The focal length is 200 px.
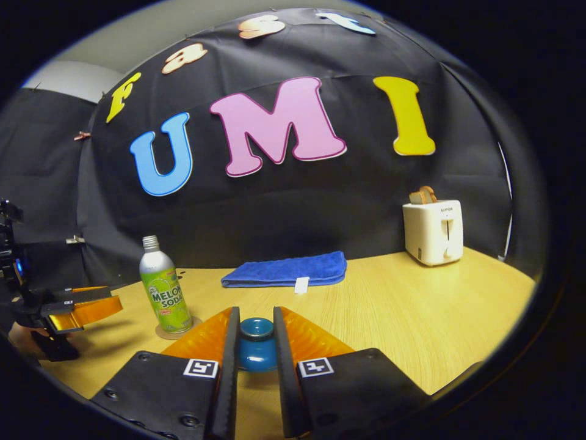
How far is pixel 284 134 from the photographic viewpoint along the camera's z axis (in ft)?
1.646

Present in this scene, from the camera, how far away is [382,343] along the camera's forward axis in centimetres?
18.9

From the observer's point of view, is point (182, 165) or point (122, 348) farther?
point (182, 165)

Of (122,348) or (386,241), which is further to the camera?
(386,241)

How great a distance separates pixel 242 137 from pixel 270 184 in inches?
7.30

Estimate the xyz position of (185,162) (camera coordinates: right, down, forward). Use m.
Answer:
(-0.359, -0.228, 0.568)

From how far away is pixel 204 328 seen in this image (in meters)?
0.094

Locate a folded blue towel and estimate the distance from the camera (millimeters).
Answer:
(284, 270), 539 millimeters

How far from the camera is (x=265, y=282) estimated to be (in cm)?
48.7

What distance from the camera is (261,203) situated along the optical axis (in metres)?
0.579

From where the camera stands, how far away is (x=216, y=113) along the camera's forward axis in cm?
50.6

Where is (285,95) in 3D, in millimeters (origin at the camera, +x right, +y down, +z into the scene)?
(1, -406, 460)

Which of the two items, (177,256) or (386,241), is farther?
(177,256)

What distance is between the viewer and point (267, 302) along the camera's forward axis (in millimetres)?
384

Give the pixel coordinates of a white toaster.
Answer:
[433,231]

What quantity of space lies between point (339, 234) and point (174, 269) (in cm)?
45.8

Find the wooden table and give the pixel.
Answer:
[412, 318]

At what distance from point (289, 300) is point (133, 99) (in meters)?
1.114

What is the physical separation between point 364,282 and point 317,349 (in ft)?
1.236

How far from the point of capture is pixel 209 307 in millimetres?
367
